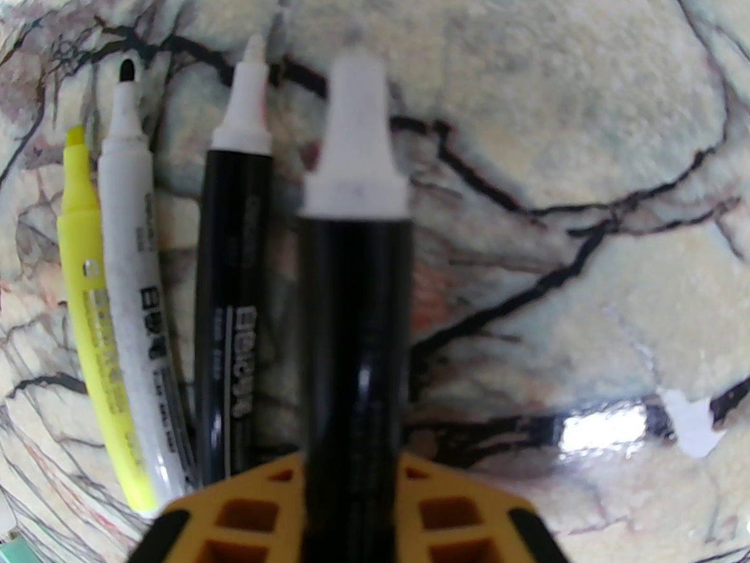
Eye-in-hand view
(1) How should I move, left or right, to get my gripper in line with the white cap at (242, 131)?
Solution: Left
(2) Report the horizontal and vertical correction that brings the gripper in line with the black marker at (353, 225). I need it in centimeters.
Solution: 0.5 centimetres to the right / 6.4 centimetres up
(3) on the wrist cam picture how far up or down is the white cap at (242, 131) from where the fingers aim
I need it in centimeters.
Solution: 6.7 centimetres up
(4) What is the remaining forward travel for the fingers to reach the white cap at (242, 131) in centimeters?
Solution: ~2.3 centimetres
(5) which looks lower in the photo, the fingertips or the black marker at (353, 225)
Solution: The fingertips
